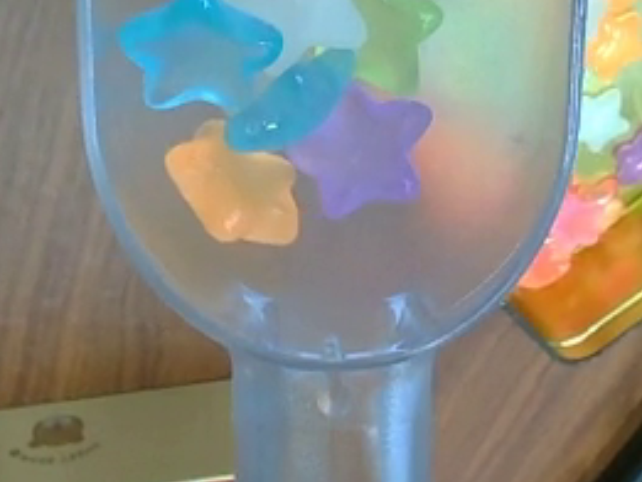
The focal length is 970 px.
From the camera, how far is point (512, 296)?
1.114 feet

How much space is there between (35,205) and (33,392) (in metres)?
0.078

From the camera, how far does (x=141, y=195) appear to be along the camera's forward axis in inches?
4.63

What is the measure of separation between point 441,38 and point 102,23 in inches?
1.53

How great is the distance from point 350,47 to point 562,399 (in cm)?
32.7

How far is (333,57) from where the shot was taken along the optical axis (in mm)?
113

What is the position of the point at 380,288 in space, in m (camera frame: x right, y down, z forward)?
(0.007, 0.006, 0.117)

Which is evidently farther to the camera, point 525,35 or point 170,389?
point 170,389

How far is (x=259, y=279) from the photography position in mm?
117

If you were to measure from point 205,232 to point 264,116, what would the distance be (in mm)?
15

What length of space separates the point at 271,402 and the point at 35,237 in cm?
21.5

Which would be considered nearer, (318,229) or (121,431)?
(318,229)

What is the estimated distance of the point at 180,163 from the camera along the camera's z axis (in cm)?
11.6

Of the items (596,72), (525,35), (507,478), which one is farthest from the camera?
(507,478)

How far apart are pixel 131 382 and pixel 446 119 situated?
0.265m

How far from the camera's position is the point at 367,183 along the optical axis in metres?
0.115

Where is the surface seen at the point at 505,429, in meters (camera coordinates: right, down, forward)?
(0.080, 0.082, 0.413)

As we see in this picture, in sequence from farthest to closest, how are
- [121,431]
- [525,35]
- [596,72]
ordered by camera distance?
1. [121,431]
2. [596,72]
3. [525,35]

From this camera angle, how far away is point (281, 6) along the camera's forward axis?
112 millimetres

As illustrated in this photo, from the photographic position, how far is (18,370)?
34.4 centimetres

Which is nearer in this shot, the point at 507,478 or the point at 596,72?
the point at 596,72

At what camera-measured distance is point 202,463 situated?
0.326 metres

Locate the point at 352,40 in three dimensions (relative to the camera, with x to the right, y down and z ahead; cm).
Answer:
(0.4, -2.2, 11.3)
